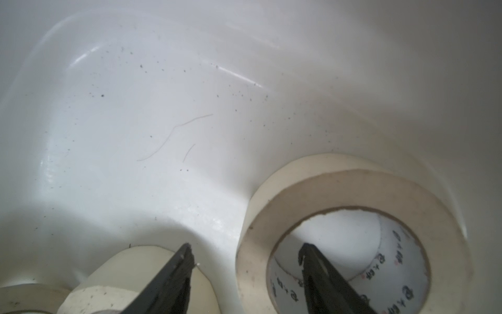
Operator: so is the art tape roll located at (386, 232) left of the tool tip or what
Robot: No
